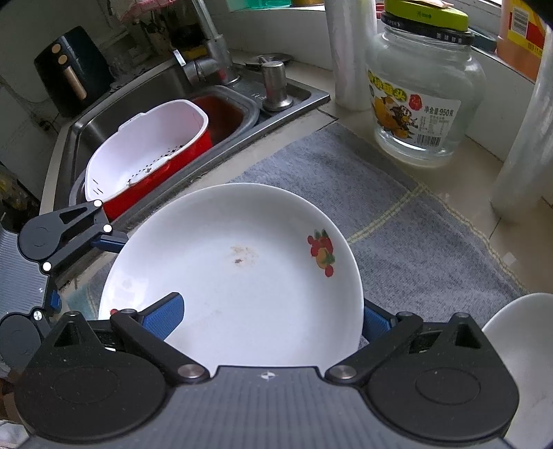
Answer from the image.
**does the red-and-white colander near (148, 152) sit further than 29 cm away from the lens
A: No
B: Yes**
B

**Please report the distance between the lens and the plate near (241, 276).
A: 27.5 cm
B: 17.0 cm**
B

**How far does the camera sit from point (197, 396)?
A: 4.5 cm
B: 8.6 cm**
A

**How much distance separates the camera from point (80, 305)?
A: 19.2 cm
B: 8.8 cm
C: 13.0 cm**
A

